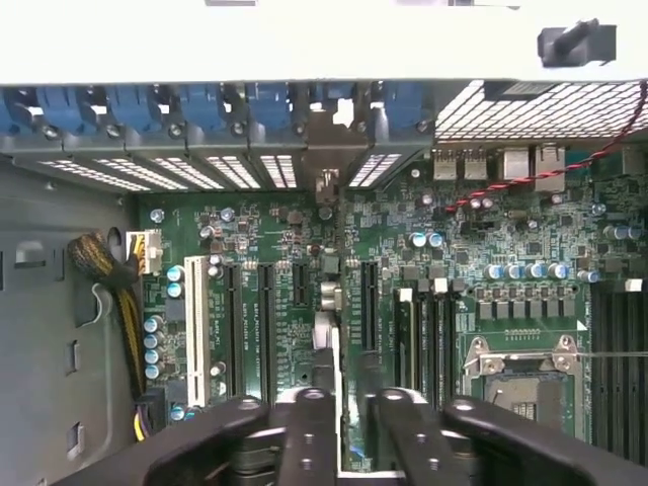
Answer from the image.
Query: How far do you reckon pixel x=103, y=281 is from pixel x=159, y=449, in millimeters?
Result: Roughly 116 millimetres.
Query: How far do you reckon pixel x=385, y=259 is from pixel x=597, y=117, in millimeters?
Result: Roughly 125 millimetres.
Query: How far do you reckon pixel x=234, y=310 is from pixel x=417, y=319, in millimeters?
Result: Roughly 110 millimetres.
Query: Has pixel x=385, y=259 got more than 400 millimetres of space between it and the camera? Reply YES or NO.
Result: NO.
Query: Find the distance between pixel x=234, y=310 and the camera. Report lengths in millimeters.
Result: Roughly 237 millimetres.
